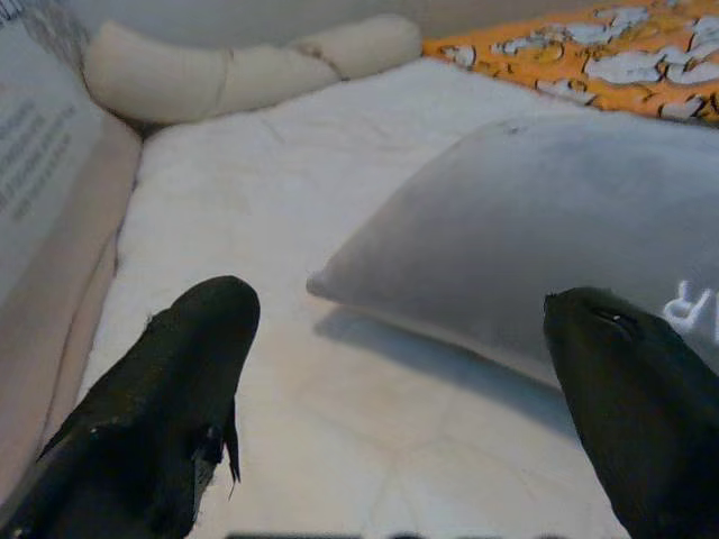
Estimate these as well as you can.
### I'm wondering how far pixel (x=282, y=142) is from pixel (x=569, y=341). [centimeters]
78.1 cm

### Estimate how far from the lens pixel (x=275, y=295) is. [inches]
17.9 in

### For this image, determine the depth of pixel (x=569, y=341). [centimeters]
9.3 cm

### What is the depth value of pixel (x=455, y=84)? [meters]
0.907 m

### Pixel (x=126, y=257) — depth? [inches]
22.4 in

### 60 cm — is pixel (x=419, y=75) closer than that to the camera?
no

